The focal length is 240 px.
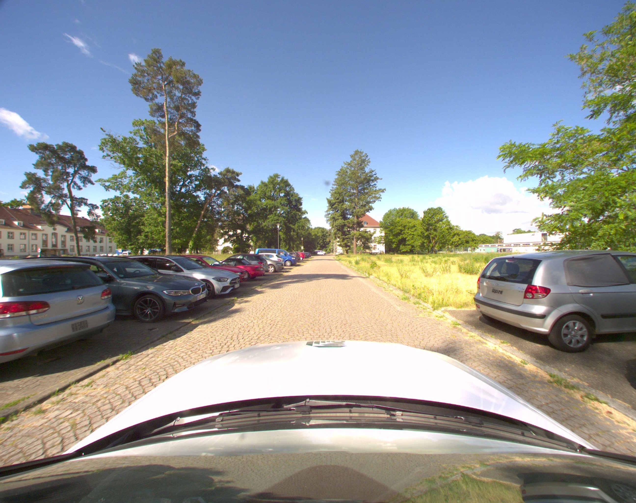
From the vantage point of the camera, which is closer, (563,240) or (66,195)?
(563,240)

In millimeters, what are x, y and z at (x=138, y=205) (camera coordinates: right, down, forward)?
(-48974, -11610, 63217)

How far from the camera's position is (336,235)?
68307 millimetres

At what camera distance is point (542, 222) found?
8170mm

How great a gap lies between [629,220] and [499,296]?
175 inches

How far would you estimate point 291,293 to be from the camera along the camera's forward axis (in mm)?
8624

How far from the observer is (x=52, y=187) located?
1679 inches

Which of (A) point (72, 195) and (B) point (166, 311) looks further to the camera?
(A) point (72, 195)

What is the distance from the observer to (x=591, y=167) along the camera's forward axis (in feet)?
22.9

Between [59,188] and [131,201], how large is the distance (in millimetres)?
20973

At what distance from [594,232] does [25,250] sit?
12577 centimetres

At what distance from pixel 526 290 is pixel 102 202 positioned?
83.3 meters

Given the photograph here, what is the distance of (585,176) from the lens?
5883 millimetres

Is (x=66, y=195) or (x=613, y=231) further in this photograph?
(x=66, y=195)

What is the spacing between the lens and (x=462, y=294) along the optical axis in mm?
6840

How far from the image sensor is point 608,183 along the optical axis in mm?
5800

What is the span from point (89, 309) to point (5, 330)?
0.93 m

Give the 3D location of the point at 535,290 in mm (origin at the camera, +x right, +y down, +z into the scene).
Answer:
(3367, 632, 3759)

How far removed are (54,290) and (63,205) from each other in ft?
199

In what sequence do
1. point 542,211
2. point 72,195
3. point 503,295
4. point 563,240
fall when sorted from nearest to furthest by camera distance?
point 503,295 → point 563,240 → point 542,211 → point 72,195

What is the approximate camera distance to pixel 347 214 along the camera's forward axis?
6778cm

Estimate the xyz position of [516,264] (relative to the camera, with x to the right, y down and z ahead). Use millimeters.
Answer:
(4138, 304, 5066)

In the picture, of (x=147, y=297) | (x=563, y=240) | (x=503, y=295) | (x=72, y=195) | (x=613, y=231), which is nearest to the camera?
(x=503, y=295)
